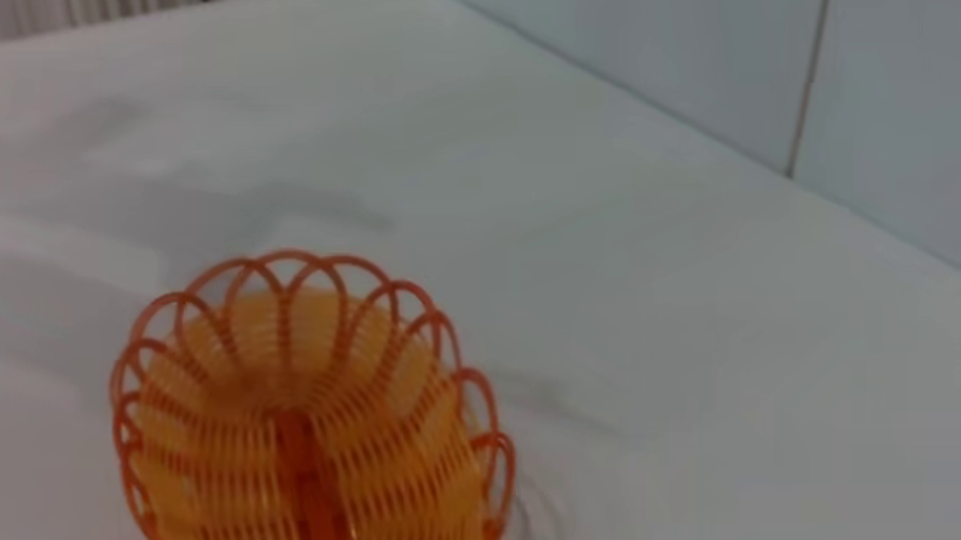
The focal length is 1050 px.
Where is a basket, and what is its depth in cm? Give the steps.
Pixel: (309, 433)
Endpoints: (115, 416), (496, 416)
Size in the image = 496 − 115 = 381 px
Real size ≈ 14.2 cm
Distance = focal length × real size ÷ size in the image = 1050 × 14.2 ÷ 381 = 39.1 cm
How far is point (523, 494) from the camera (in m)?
0.374
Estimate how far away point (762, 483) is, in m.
0.377
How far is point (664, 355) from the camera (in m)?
0.440
